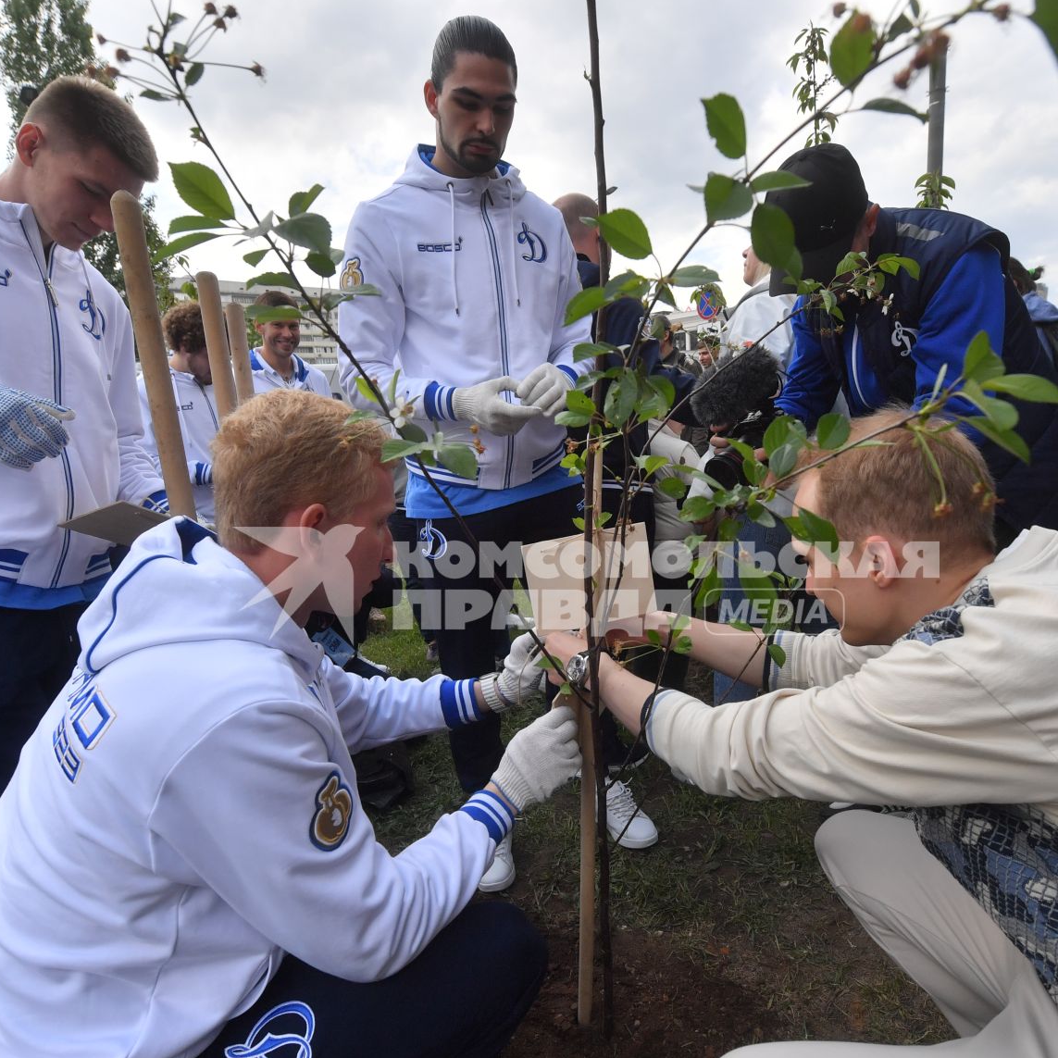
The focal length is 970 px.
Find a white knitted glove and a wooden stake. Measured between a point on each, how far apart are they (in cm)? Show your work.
White knitted glove: at (0, 419), depth ≈ 147.2 cm
Wooden stake: at (588, 862), depth ≈ 144.8 cm
Difference in the image plane ≈ 111.6 cm
Depth difference = 147.2 − 144.8 = 2.4 cm
Straight-line distance = √(difference in the image plane² + depth difference²) = √(111.6² + 2.4²) = 111.6 cm
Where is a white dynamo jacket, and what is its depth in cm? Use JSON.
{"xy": [176, 860], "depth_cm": 112.4}
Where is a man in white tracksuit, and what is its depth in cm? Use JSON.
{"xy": [474, 365], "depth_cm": 196.1}
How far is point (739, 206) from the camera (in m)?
0.872
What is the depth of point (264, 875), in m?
1.106
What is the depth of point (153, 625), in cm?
116.9
